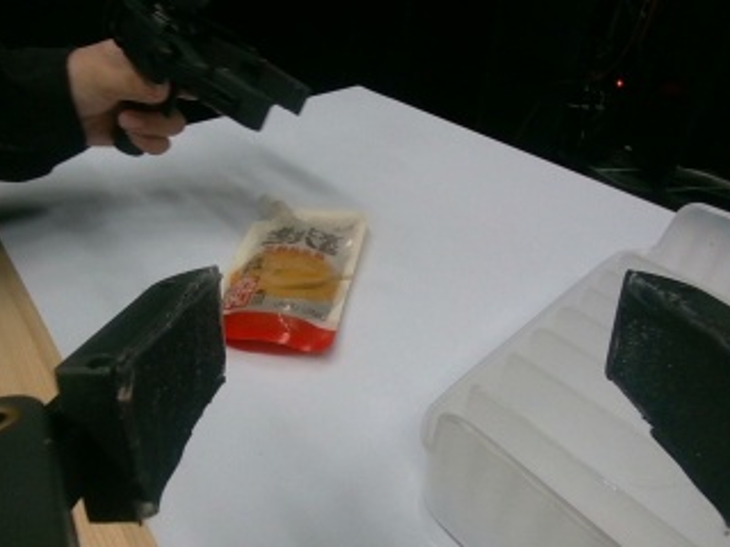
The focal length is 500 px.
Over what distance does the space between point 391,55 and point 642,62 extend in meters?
0.958

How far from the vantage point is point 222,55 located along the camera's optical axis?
36.0 centimetres

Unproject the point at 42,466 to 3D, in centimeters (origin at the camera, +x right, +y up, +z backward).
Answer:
(-3.5, -2.1, -5.3)

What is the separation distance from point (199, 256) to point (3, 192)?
8.92 inches

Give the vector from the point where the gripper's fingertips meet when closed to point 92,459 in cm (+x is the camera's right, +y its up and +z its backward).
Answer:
(-4.5, -1.6, 4.7)

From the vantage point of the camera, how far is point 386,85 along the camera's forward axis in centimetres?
157.5

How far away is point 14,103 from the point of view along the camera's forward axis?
33.5cm

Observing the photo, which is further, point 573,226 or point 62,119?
point 573,226

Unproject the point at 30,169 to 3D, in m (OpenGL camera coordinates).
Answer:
(-0.249, 0.077, -0.366)

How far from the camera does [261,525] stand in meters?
0.224

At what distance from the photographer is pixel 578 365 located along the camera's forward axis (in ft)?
0.748

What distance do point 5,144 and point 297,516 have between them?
0.319 meters

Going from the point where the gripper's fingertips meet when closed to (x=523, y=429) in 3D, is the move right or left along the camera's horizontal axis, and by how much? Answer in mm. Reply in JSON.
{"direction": "right", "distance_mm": 57}

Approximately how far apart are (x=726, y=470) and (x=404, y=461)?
19.6cm

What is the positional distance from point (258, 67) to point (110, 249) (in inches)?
7.24

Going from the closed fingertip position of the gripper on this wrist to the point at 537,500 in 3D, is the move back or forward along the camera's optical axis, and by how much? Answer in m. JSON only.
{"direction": "forward", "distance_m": 0.042}

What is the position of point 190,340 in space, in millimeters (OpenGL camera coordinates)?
(-29, -11, -82)

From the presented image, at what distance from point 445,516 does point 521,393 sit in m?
0.063

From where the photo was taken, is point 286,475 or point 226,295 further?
point 226,295

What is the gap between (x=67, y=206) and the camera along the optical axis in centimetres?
44.1

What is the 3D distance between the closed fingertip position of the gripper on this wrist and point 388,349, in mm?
204

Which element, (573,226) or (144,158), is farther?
(144,158)

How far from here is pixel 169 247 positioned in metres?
0.396

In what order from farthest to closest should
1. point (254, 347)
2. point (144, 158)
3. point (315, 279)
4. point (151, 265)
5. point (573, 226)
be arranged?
point (144, 158) > point (573, 226) > point (151, 265) > point (315, 279) > point (254, 347)

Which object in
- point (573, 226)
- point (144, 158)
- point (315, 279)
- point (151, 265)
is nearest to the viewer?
point (315, 279)

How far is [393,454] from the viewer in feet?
0.832

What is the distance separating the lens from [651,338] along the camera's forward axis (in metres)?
0.085
